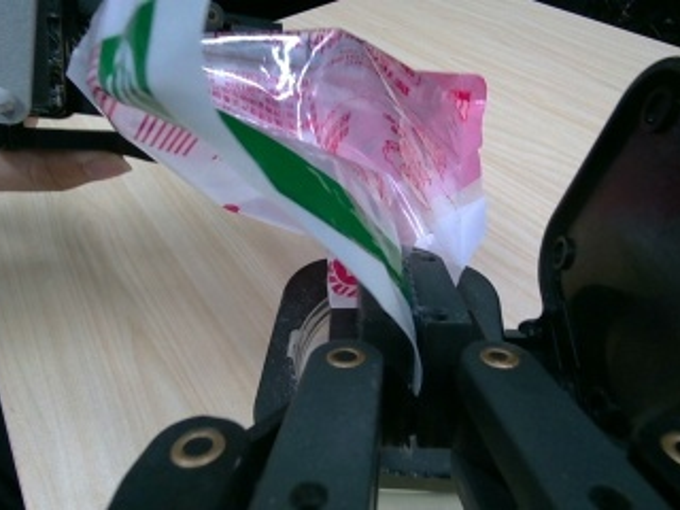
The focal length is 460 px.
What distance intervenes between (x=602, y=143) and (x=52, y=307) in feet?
0.942

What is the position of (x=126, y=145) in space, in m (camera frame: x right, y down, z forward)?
(-0.081, -0.041, 0.177)

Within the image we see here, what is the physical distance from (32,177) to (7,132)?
0.091 ft

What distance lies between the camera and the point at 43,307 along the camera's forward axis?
272 millimetres

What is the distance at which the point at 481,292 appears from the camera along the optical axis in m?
0.150

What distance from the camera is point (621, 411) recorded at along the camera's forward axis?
0.080m

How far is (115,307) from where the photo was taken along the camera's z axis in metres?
0.268

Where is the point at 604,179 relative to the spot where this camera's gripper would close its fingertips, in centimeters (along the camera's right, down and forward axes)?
(5.8, -2.7, 0.8)

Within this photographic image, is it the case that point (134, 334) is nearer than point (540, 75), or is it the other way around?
point (134, 334)

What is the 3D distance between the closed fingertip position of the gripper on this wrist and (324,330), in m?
0.049

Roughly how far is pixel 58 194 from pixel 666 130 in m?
0.369

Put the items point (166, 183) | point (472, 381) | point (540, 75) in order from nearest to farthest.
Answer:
point (472, 381), point (166, 183), point (540, 75)

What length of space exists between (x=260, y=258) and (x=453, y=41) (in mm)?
331

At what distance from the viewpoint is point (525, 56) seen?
1.436ft

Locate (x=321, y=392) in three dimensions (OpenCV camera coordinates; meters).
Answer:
(-0.002, 0.019, 0.065)

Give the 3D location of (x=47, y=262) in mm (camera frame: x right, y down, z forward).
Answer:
(-183, 5, 295)

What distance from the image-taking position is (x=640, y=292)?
98 millimetres

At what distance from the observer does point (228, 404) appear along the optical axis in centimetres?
22.3

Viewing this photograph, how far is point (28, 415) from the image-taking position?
22.7 cm

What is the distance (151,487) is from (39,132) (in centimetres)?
15.5

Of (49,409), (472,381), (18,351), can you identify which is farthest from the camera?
(18,351)

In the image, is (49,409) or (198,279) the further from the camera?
(198,279)

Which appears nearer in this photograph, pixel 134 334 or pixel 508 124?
pixel 134 334

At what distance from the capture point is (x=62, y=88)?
0.150 metres

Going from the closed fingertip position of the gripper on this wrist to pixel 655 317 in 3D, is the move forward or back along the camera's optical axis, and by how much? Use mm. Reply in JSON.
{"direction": "back", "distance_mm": 20}

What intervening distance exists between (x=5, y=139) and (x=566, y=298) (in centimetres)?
18.7

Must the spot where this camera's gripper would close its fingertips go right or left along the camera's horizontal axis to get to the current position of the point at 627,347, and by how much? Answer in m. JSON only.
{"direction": "right", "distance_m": 0.051}
